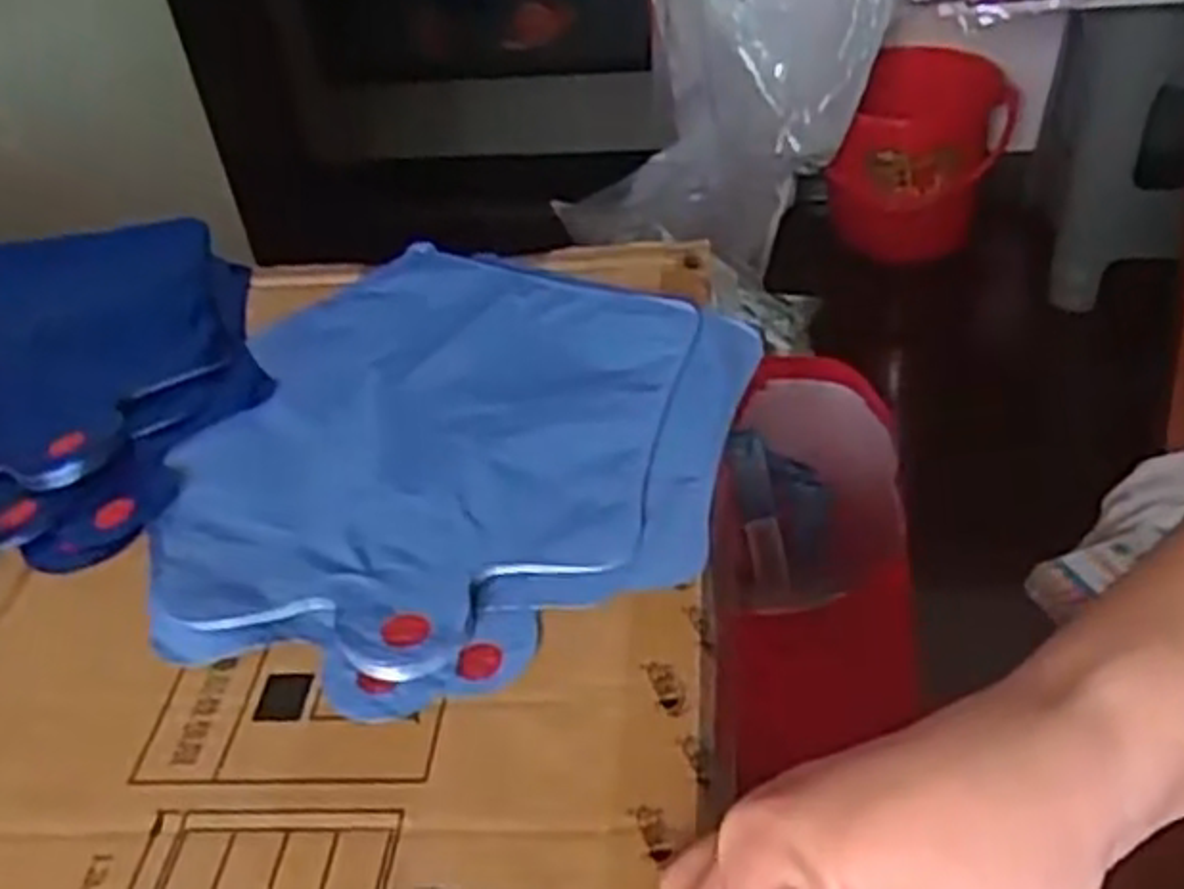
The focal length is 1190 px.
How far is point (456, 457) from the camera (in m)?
0.47
